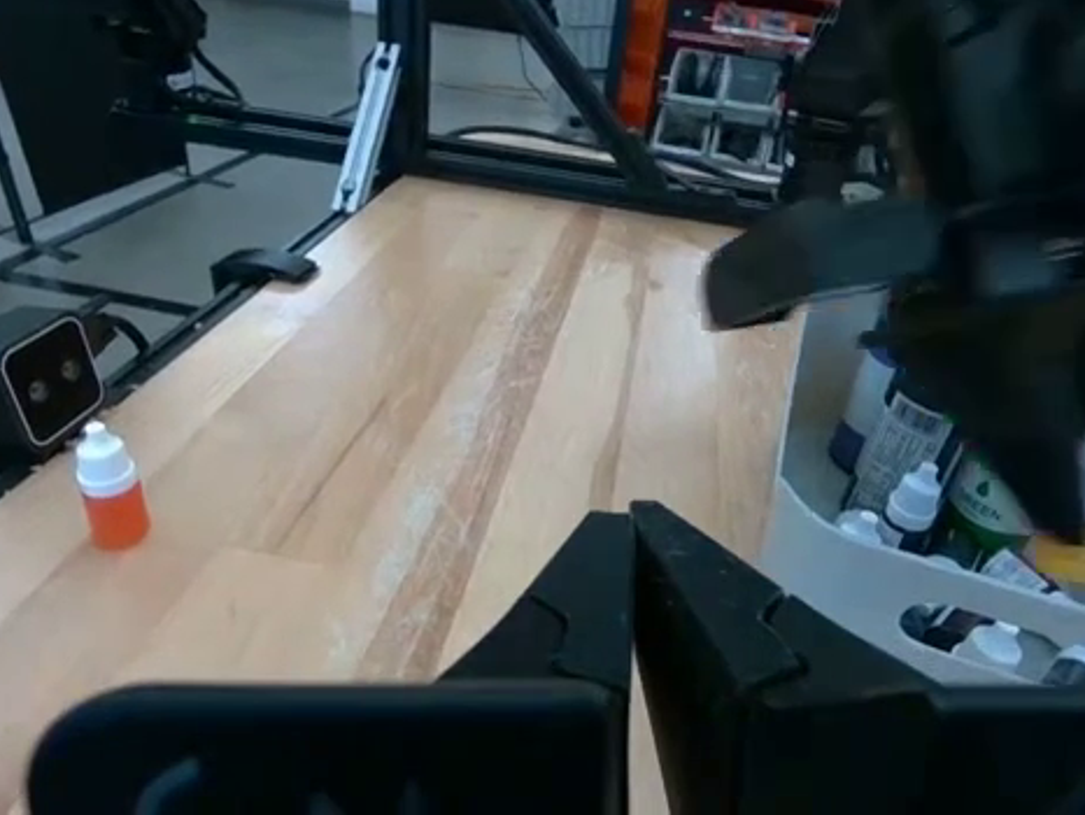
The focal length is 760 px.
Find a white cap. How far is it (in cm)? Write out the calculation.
Position in the image: (103, 464)
Endpoints: (102, 423), (108, 498)
Size in pixels = sqrt((108 - 102)^2 + (498 - 423)^2) = 75 px
Actual size: about 2.5 cm
Distance = focal length * actual size / size in pixels = 760 * 2.5 / 75 = 25.3 cm
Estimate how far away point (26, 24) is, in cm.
222.1
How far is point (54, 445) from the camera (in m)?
0.312
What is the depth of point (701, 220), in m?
0.652
